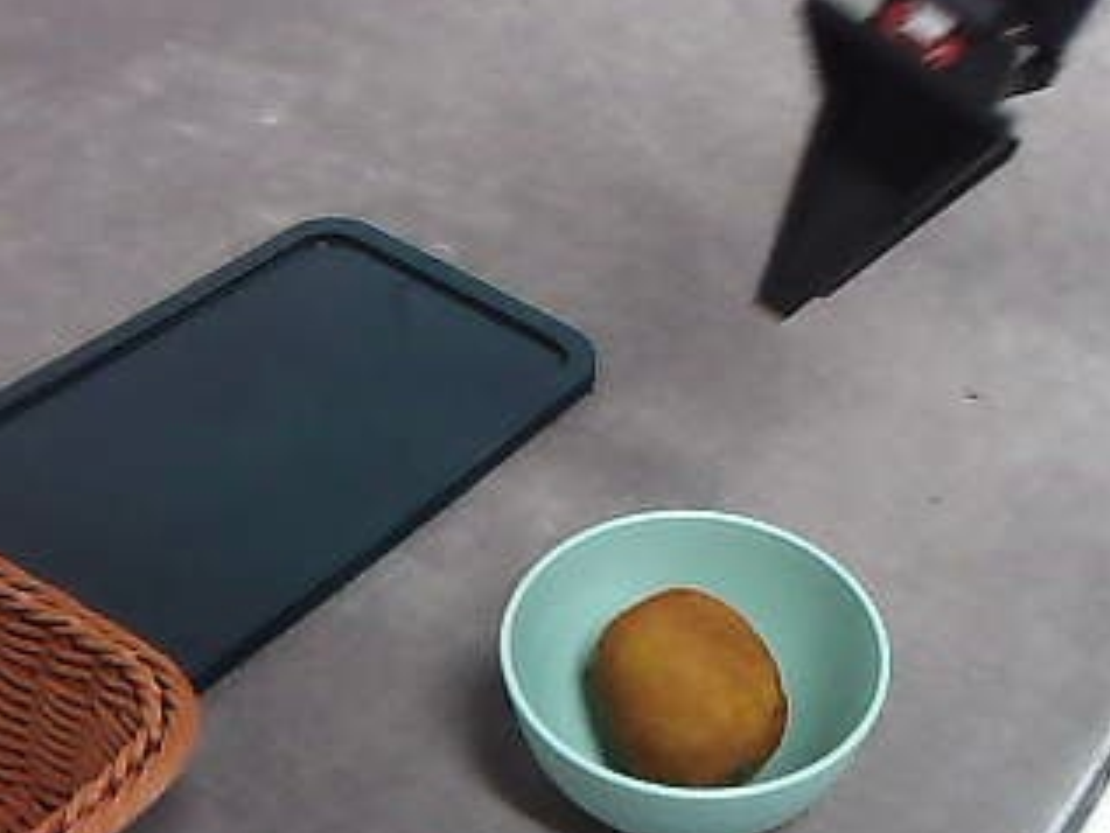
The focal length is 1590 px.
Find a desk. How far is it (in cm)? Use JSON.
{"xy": [660, 26], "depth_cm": 89.9}
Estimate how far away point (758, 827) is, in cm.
48.8
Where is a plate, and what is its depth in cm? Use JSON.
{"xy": [239, 428], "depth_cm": 61.2}
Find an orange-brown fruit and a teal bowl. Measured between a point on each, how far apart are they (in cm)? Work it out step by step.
Orange-brown fruit: at (684, 687), depth ≈ 48.9 cm
Teal bowl: at (558, 701), depth ≈ 51.2 cm
Difference across the image ≈ 4.2 cm
Depth difference = 51.2 - 48.9 = 2.3 cm
Straight-line distance = √(difference across the image² + depth difference²) = √(4.2² + 2.3²) = 4.8 cm
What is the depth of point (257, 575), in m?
0.558
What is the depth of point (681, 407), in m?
0.657
